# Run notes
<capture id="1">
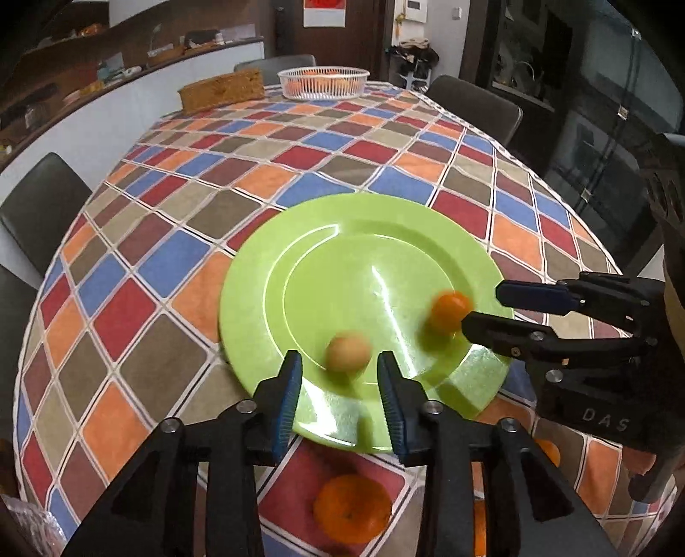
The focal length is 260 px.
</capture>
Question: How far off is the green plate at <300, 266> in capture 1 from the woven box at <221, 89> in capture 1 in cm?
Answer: approx 71 cm

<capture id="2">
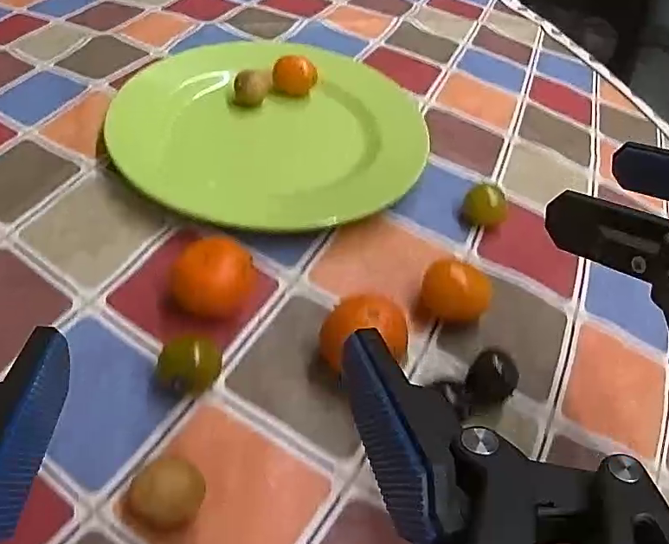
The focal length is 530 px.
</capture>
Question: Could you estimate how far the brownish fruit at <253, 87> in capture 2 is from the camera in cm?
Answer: It's about 36 cm away.

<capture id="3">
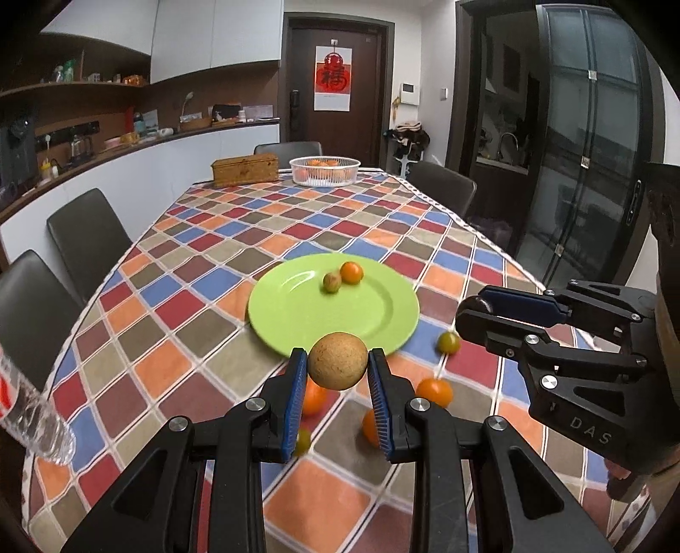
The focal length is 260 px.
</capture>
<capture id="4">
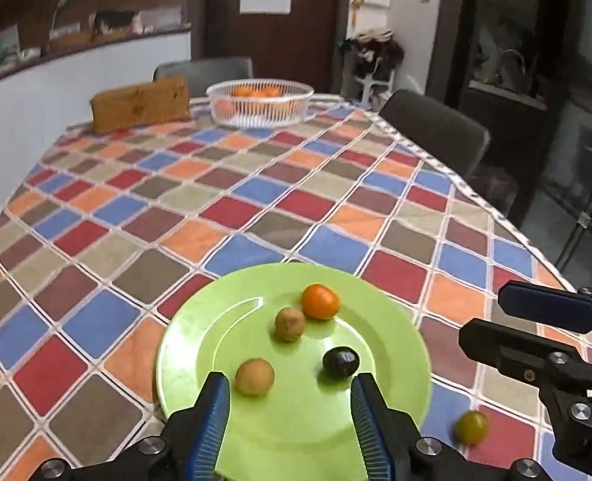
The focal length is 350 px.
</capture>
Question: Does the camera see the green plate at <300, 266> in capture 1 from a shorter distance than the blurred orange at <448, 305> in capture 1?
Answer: no

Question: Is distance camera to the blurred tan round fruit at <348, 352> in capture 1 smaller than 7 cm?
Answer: no

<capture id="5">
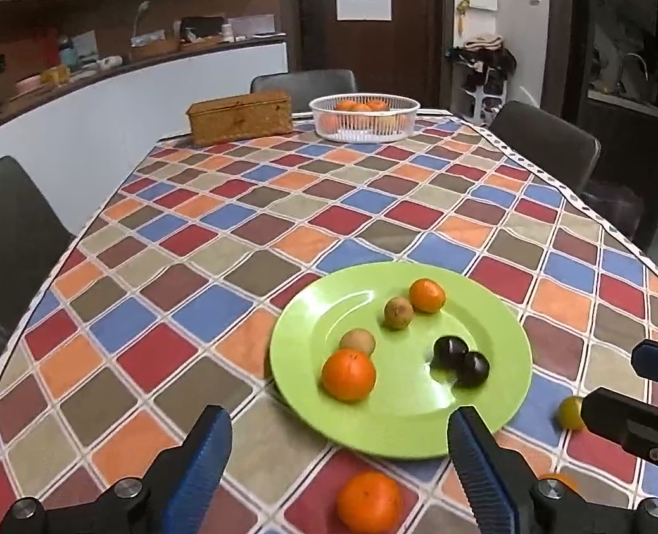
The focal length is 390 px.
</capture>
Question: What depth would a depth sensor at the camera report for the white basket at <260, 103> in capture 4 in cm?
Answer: 75 cm or so.

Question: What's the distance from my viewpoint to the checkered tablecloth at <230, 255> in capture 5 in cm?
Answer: I'd say 47 cm.

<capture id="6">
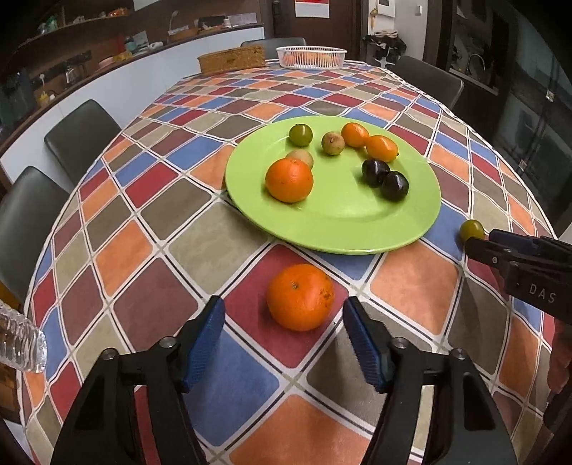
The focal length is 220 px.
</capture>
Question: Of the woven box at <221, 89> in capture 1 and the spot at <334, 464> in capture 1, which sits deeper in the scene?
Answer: The woven box at <221, 89> in capture 1, it's more distant.

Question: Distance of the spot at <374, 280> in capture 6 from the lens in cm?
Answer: Depth: 15 cm.

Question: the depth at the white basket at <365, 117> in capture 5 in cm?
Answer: Roughly 79 cm from the viewpoint.

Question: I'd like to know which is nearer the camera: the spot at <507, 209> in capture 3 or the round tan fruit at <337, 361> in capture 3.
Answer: Closer: the round tan fruit at <337, 361> in capture 3

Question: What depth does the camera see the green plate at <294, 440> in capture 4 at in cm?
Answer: It's about 21 cm away.

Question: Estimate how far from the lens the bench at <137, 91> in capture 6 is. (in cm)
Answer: Depth: 94 cm.

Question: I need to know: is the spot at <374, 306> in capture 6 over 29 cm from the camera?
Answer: no

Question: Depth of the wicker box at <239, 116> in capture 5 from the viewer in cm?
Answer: I'd estimate 88 cm.

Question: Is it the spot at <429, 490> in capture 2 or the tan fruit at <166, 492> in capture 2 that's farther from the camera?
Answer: The tan fruit at <166, 492> in capture 2 is deeper.

